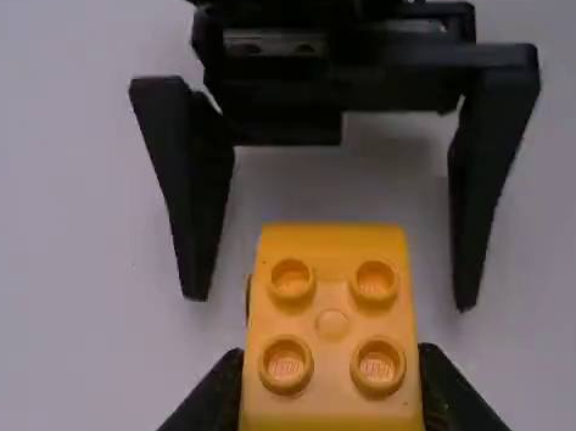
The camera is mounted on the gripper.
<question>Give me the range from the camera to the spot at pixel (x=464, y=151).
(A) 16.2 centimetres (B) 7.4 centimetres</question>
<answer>A</answer>
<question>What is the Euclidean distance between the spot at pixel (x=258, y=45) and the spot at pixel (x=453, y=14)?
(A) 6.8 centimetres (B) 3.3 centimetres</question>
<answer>A</answer>
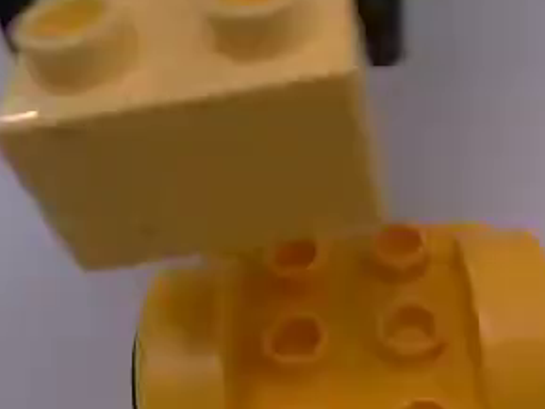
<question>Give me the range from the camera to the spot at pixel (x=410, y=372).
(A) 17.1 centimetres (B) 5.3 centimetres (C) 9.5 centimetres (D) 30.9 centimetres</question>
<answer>C</answer>
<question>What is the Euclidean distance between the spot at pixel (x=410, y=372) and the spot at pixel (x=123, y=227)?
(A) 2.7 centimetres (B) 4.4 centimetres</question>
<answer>B</answer>
